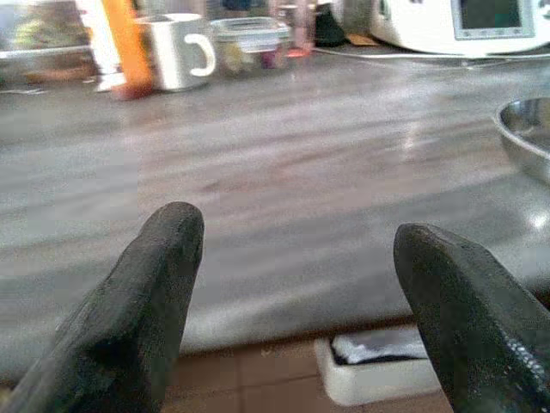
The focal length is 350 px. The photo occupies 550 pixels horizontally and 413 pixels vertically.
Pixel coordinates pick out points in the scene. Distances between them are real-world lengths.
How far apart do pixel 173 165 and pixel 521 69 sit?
536mm

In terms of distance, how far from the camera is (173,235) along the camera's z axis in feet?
0.267

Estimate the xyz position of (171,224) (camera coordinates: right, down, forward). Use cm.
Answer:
(-2.6, 0.5, 8.7)

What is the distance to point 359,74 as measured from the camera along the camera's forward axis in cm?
51.0

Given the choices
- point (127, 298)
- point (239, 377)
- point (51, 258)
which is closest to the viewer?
point (127, 298)

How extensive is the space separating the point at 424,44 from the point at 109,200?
508mm

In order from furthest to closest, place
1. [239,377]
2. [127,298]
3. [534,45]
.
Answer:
[239,377], [534,45], [127,298]

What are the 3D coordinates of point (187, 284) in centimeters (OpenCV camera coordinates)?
(-2.2, 2.0, 8.8)

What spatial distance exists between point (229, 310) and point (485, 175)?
0.699ft

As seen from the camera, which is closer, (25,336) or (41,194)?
(25,336)

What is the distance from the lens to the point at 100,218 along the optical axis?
229 mm

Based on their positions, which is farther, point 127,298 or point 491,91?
point 491,91

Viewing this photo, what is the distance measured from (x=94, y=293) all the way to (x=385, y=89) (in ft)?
1.478

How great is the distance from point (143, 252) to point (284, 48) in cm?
51.2

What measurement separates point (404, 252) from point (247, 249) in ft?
0.376

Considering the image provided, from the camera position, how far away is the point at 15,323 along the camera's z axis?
16.4 cm

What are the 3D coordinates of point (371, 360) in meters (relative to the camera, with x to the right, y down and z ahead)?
(0.194, 0.316, 0.703)

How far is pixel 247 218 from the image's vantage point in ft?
0.736

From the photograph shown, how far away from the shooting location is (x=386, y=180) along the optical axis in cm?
25.9

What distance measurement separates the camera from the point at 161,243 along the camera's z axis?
7.7 cm

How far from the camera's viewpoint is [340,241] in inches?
8.03

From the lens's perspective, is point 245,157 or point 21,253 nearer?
point 21,253

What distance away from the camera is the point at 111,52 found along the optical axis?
1.348 feet
